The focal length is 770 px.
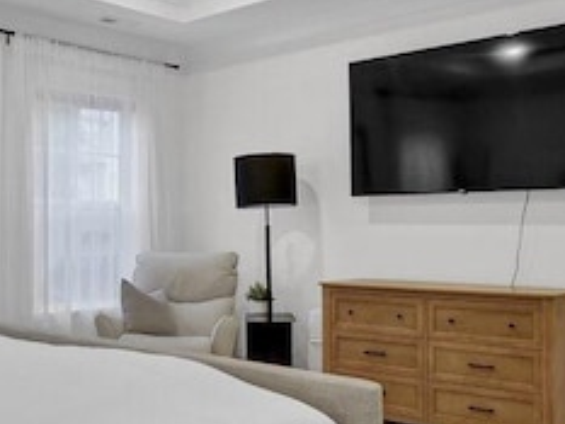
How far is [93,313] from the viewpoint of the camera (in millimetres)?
4887

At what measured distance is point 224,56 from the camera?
18.4 ft

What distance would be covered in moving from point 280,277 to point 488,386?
1826 millimetres

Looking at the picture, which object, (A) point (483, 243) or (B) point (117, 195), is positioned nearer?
(A) point (483, 243)

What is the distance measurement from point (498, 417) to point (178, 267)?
214cm

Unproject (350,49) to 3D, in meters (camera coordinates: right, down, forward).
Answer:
(0.41, -1.02, 4.97)

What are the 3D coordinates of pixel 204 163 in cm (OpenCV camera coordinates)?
(-60, -36, 573)

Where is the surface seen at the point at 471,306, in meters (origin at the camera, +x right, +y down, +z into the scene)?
(0.90, 0.46, 3.90)

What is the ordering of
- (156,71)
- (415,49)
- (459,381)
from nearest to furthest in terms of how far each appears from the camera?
(459,381) → (415,49) → (156,71)

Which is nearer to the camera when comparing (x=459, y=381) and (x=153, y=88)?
(x=459, y=381)

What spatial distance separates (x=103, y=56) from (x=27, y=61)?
61 centimetres

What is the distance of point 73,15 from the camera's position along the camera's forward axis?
477 centimetres

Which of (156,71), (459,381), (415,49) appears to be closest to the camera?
(459,381)

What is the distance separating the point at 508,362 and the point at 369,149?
1.56 meters

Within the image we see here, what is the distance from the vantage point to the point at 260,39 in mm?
5385

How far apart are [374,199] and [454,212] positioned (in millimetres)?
533

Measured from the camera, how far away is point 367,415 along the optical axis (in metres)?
1.81

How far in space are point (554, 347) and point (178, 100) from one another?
323cm

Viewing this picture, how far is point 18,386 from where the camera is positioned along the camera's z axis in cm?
189

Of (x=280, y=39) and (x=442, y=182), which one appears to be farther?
(x=280, y=39)

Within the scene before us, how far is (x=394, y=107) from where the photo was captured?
466 centimetres

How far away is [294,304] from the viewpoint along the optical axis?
523 centimetres

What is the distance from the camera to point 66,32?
195 inches
